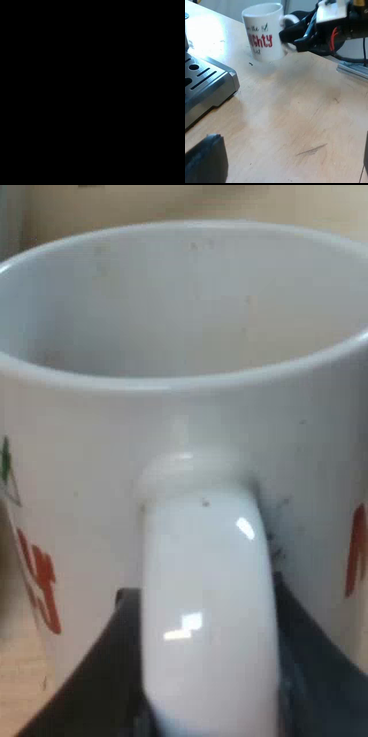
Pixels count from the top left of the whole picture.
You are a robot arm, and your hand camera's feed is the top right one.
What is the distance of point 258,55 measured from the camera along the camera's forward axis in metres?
0.48

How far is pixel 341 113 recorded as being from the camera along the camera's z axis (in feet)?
1.64

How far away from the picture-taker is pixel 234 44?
63.5 cm

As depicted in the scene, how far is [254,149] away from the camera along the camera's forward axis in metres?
0.40

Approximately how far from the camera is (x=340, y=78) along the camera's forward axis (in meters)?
0.59

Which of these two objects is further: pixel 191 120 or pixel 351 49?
pixel 351 49

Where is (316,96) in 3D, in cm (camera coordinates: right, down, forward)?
(9.3, 1.2, 52.9)

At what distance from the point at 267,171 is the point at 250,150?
4.9 centimetres

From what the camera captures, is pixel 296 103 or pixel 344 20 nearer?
pixel 344 20

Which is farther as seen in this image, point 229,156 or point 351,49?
point 351,49

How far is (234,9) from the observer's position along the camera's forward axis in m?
1.50

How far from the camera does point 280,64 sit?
1.972 feet

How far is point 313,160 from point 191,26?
1.642 feet

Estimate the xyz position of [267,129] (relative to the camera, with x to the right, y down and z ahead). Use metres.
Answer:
(-0.017, 0.072, 0.440)

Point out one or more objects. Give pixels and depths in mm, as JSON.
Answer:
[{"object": "bench", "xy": [309, 114], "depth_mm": 484}]

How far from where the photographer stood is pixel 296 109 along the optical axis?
489mm

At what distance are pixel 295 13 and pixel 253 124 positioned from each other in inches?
39.92

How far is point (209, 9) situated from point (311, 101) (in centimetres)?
47.0
